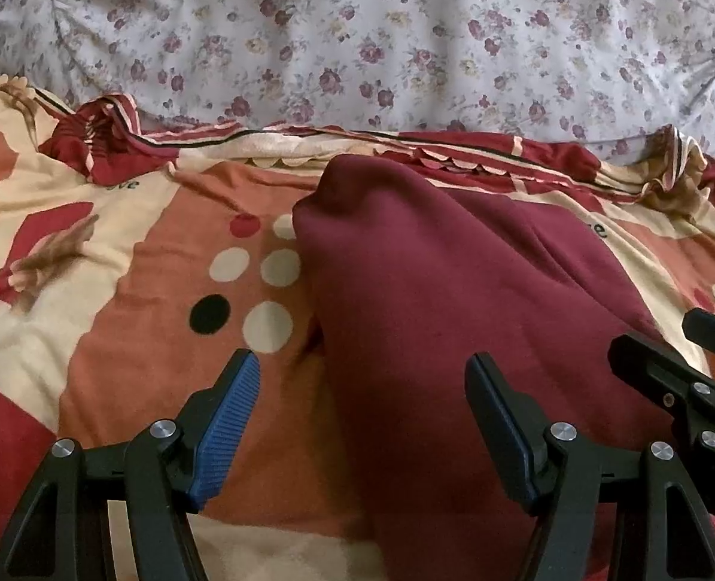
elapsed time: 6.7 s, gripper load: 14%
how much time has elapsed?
6.7 s have elapsed.
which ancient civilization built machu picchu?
the inca
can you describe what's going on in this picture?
a dark red piece of fabric, maybe a garment, is lying on a colorful cloth with orange, cream and red areas and some round dots. behind it is a pale cloth with a small floral print. black gripper parts with blue-grey pads poke in from the bottom and right.
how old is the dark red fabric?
can't tell from the photo
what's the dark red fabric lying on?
it's lying on a patterned cloth in orange, cream and red.
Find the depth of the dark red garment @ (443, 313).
0.163 m
